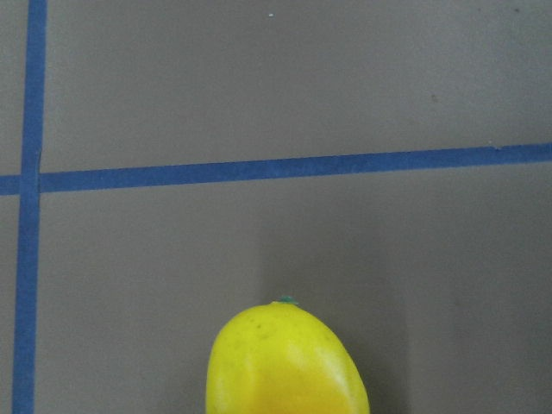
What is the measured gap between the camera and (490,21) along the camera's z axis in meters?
0.22

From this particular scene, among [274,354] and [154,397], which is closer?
[274,354]

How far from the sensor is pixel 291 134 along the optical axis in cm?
20.5

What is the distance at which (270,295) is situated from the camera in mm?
193

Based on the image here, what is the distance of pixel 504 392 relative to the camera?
18.8cm

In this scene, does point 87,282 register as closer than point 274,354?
No

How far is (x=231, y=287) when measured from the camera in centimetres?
19.3

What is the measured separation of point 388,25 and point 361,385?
0.18 metres

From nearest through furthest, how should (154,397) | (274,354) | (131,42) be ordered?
(274,354) → (154,397) → (131,42)

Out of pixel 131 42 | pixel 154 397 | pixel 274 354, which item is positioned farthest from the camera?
pixel 131 42

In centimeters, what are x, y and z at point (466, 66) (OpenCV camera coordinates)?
(10.1, -7.6, 21.3)

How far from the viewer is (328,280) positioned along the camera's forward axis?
19.5 cm

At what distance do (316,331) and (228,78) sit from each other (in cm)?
13.4

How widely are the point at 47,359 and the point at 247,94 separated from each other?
0.16m

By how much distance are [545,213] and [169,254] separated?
0.19 meters

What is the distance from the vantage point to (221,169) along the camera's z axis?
0.20 meters

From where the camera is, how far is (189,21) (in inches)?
8.42

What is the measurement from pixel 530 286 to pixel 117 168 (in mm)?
212

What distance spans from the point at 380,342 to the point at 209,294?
8.5 centimetres

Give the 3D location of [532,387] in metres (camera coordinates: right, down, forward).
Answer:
(0.122, 0.085, 0.189)

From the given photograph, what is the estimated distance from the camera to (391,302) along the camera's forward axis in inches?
7.62

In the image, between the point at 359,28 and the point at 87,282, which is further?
the point at 359,28

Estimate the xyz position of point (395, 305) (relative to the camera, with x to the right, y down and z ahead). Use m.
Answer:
(0.058, 0.047, 0.193)
